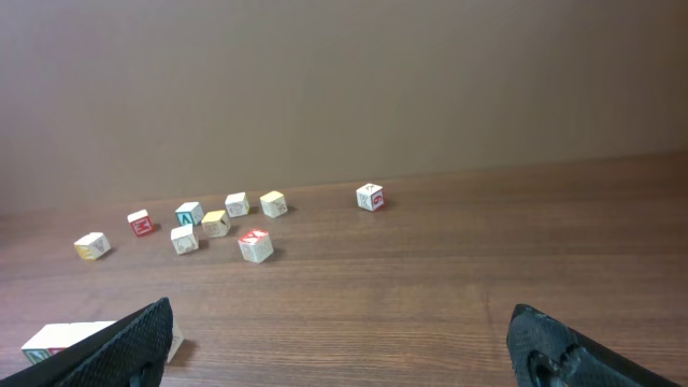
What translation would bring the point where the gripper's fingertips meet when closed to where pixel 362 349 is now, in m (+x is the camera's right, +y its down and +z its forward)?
(0.020, 0.104, 0.213)

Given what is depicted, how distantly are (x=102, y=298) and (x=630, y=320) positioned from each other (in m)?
0.567

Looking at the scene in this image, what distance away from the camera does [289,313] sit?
363 millimetres

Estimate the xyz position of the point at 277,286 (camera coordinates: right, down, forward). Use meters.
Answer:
(-0.073, 0.109, 0.405)

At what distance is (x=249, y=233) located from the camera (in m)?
0.465

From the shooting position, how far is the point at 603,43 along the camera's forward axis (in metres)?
0.496

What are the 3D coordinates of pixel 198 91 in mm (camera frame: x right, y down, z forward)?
(-249, -176, 608)

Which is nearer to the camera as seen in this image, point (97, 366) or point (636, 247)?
point (97, 366)

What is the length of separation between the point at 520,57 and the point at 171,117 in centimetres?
59.5

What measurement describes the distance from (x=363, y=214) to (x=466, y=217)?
0.476 ft

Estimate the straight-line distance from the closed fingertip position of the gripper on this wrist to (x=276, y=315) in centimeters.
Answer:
29.2

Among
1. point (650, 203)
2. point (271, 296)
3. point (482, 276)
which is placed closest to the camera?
point (482, 276)

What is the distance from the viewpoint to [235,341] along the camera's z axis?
34.0cm

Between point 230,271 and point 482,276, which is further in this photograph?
point 230,271

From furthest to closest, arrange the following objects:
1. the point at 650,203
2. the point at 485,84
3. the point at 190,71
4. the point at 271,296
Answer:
1. the point at 190,71
2. the point at 485,84
3. the point at 650,203
4. the point at 271,296

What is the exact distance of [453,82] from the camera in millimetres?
547

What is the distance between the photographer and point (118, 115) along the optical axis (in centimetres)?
64.8

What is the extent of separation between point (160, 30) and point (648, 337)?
725 millimetres

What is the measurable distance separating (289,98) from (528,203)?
404 mm

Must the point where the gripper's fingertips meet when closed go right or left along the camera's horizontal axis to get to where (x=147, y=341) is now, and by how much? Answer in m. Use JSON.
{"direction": "left", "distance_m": 0.046}

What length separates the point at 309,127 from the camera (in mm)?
611

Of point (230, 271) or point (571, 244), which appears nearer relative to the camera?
point (571, 244)

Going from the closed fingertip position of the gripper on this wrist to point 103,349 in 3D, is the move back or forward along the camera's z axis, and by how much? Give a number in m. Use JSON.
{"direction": "back", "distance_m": 0.027}

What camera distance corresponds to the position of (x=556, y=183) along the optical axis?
515 mm

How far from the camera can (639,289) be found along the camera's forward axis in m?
0.318

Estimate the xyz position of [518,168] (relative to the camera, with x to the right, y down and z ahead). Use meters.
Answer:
(0.296, -0.041, 0.578)

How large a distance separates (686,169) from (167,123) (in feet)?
2.726
